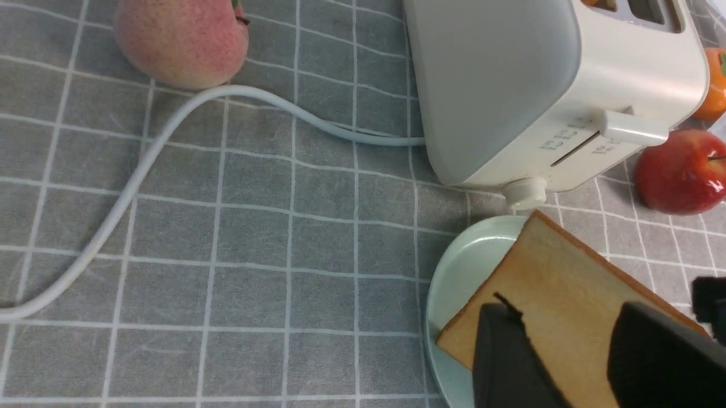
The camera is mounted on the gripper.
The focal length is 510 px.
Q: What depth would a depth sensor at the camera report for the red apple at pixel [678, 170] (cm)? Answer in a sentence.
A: In camera coordinates, the red apple at pixel [678, 170] has a depth of 45.6cm.
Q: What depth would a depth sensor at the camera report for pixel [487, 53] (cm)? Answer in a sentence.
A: In camera coordinates, pixel [487, 53] has a depth of 33.1cm.
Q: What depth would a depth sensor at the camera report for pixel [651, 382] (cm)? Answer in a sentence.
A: In camera coordinates, pixel [651, 382] has a depth of 10.2cm.
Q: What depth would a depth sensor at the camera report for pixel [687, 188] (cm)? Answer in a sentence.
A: In camera coordinates, pixel [687, 188] has a depth of 45.6cm.
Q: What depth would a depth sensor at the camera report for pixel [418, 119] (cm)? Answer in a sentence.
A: In camera coordinates, pixel [418, 119] has a depth of 43.1cm.
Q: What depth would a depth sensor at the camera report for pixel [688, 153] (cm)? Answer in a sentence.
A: In camera coordinates, pixel [688, 153] has a depth of 45.2cm.
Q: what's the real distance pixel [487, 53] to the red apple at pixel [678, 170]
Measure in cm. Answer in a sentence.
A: Going straight from pixel [487, 53] to the red apple at pixel [678, 170] covers 24.4cm.
